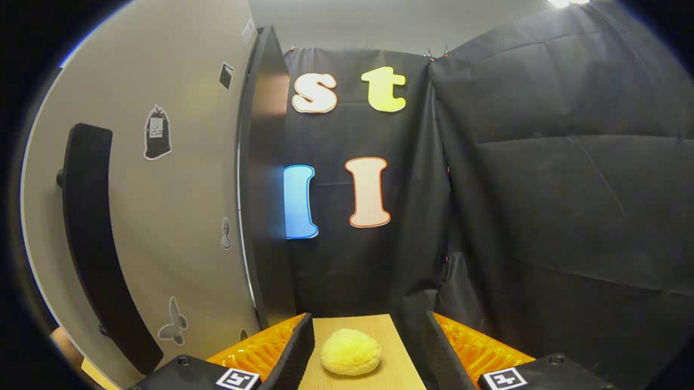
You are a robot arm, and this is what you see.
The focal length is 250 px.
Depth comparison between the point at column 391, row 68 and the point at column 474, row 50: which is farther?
The point at column 391, row 68
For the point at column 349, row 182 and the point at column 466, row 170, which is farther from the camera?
The point at column 349, row 182
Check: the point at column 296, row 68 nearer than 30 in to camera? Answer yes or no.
No
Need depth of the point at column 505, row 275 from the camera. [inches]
22.9 in
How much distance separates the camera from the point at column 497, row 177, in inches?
24.6 in
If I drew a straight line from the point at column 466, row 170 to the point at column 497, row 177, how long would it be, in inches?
6.5 in
